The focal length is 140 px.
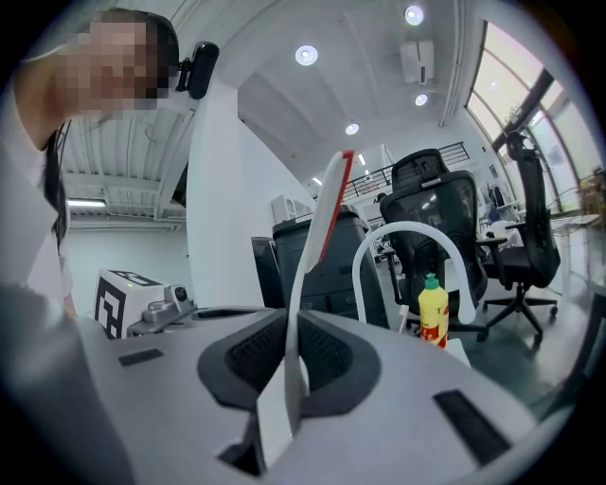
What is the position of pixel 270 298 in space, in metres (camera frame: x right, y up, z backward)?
(-0.203, -0.429, -1.035)

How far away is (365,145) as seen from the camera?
4696 millimetres

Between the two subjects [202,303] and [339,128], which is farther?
[339,128]

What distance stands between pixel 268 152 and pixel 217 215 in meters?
2.80

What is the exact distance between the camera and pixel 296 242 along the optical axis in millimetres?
777

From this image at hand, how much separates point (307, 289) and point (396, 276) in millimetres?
624

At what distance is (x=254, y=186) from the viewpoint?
2.12 m

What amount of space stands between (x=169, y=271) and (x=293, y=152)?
5562mm

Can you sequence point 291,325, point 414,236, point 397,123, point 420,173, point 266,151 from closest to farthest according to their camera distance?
point 291,325 → point 420,173 → point 414,236 → point 266,151 → point 397,123

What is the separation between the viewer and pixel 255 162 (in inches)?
90.91

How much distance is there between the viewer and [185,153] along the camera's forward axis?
4.345 ft

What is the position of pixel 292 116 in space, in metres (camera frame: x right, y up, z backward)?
(-0.151, 3.731, -3.475)

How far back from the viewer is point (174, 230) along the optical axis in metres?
3.06

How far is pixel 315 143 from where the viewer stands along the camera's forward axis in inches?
182.51

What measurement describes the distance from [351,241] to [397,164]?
1.468 ft

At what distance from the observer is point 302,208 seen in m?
2.63

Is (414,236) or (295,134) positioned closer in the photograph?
(414,236)
